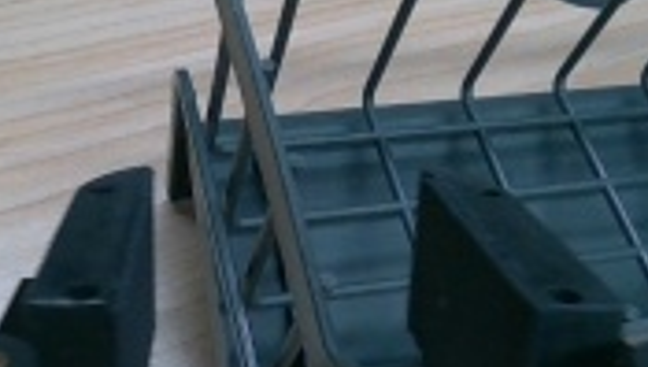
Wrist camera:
**Question:** How far away does the spot at (x=324, y=105) sit from the point where this was shot?
**Answer:** Approx. 0.264 m.

**Question:** Work out which of the spot at (x=109, y=224) and the spot at (x=179, y=24) is closer to the camera.
**Answer:** The spot at (x=109, y=224).

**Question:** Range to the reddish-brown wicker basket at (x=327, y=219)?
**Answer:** I can't see the reddish-brown wicker basket here.

**Question:** Report the depth value at the basket at (x=609, y=190).
**Answer:** Approx. 0.236 m.

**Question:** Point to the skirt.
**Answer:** I'd need a view that shows the skirt, and this one doesn't.

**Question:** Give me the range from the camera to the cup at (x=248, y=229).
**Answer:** The camera can't see the cup from here.

